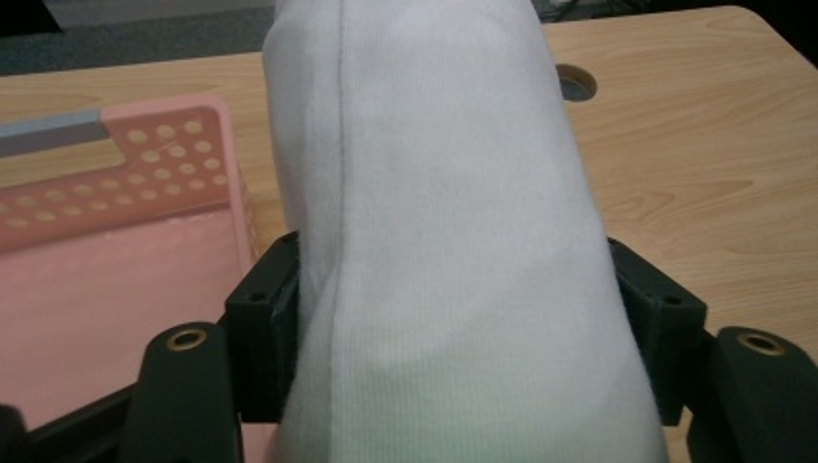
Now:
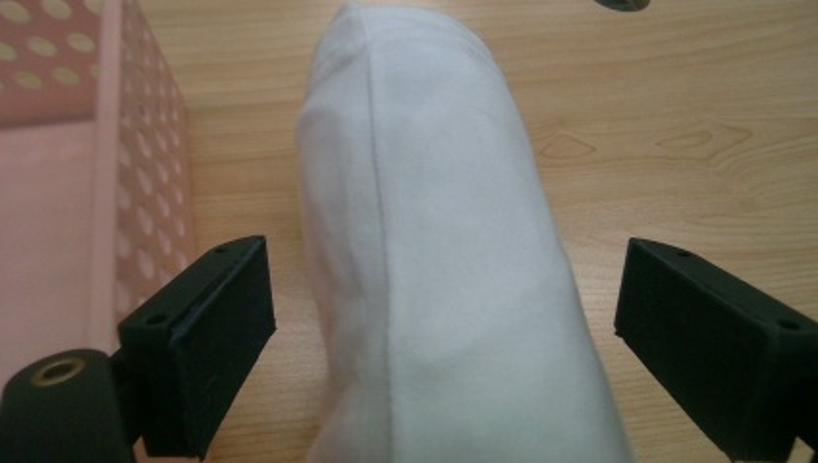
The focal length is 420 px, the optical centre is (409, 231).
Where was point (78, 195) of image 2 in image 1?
[184, 273]
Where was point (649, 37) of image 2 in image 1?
[596, 122]
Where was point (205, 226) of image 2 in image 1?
hidden
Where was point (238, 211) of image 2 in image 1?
hidden
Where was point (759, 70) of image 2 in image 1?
[680, 145]
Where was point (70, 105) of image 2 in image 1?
[173, 207]
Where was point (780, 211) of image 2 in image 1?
[693, 257]
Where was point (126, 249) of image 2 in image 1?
hidden
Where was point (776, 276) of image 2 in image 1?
hidden
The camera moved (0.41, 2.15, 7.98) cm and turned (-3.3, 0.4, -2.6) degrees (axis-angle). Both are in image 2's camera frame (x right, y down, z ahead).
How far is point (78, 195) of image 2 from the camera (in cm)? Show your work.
In image 1: (184, 273)
Lens distortion: small
Without the rotation = (184, 273) rotated by (3.3, -0.4, 2.6) degrees = (180, 238)
Shift in x = 180 - 78 = 102 px
Pixels from centre = 180 - 409 = -229 px
Depth = (focal length × move right - pixels from centre × move ahead) / shift = (420 × 0.41 - (-229) × 7.98) / 102 = (172.2 - (-1827.42)) / 102 = 1999.62 / 102 = 19.6 cm
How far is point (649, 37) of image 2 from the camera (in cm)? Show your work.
In image 1: (596, 122)
Lens distortion: small
Without the rotation = (596, 122) rotated by (3.3, -0.4, 2.6) degrees = (601, 105)
Shift in y = 105 - 37 = 68 px
Pixels from centre = 105 - 231 = -126 px
Depth = (focal length × move down - pixels from centre × move ahead) / shift = (420 × 2.15 - (-126) × 7.98) / 68 = (903 - (-1005.48)) / 68 = 1908.48 / 68 = 28.1 cm
